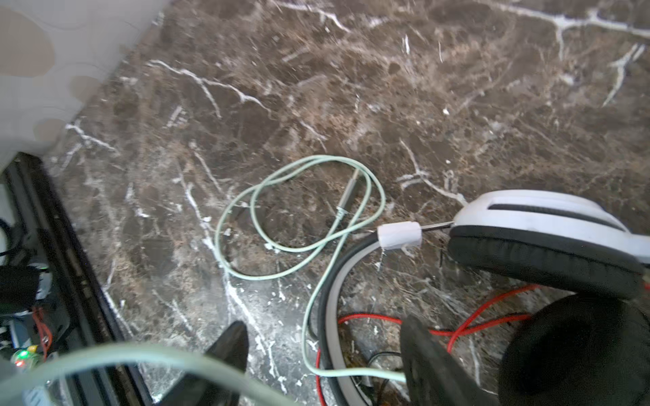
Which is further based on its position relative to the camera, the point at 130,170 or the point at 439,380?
the point at 130,170

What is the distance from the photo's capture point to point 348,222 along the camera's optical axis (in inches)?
10.21

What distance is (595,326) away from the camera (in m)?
0.13

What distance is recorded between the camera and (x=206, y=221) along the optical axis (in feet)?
1.01

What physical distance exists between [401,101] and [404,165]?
79 mm

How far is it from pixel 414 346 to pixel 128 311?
39.0 centimetres

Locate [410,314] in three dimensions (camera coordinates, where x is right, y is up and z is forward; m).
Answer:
(0.083, -0.104, 0.221)

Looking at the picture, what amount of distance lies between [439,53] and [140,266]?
1.564ft

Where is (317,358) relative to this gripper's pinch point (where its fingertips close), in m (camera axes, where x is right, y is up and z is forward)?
(-0.007, -0.100, 0.137)

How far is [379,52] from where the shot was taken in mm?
301

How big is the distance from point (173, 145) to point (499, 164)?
1.439 feet

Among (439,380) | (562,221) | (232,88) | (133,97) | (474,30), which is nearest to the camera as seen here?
(439,380)

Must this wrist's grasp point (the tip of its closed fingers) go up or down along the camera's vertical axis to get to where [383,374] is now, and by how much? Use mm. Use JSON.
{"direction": "down", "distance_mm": 102}

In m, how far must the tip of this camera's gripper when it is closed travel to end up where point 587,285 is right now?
0.14

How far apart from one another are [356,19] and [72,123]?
1.868ft

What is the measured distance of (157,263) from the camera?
315 millimetres

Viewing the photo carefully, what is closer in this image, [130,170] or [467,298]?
[467,298]

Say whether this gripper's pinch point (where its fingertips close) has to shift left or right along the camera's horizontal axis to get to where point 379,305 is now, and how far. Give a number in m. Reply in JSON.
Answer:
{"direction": "right", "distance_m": 0.056}

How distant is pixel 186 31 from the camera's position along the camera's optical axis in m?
0.42

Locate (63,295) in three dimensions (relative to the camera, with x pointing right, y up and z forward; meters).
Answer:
(-0.385, -0.132, 0.335)

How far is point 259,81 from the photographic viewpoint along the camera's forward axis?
0.34 meters

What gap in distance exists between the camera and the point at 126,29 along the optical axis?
1.599ft

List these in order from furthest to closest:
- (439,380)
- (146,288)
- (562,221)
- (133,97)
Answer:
(133,97)
(146,288)
(562,221)
(439,380)

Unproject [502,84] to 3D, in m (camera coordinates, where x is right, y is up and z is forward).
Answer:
(0.195, 0.118, 0.250)

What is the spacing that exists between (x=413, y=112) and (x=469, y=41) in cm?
10.5

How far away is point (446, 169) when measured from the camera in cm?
24.4

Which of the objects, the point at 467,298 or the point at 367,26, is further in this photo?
the point at 367,26
